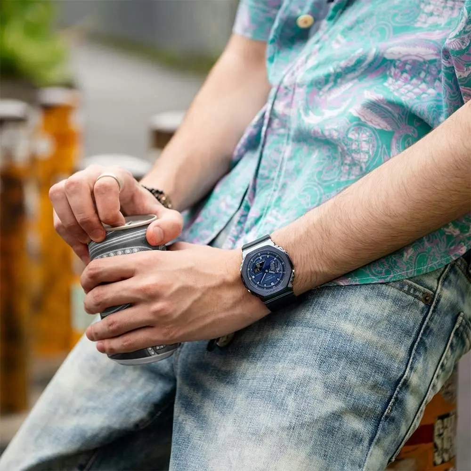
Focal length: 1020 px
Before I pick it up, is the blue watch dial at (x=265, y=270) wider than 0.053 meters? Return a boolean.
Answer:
False
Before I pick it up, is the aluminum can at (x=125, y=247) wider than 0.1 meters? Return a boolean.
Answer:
False
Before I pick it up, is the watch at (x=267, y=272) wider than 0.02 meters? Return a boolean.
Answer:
True
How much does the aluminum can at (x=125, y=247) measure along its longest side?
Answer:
Approximately 0.115 meters.
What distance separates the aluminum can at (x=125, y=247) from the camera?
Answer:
Around 0.787 meters.
